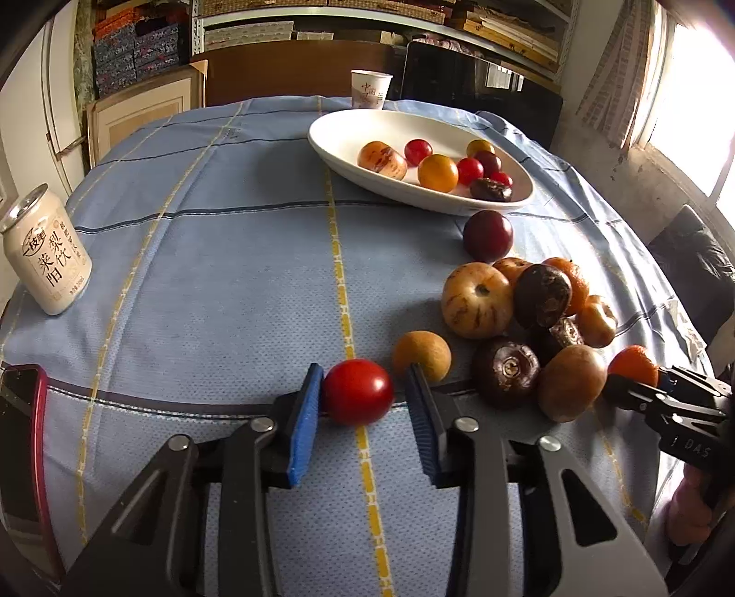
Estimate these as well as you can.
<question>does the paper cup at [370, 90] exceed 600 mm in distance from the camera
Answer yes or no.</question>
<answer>No</answer>
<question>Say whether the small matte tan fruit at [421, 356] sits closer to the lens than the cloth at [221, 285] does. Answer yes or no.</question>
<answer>Yes</answer>
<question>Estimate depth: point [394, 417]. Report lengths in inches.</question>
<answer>The depth is 5.0 in.</answer>
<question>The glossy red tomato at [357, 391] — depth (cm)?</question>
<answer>Its depth is about 10.8 cm.</answer>
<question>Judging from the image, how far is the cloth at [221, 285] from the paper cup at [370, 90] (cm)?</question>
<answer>~41.9 cm</answer>
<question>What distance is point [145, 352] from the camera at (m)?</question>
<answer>Point [145, 352] sits about 0.128 m away.</answer>
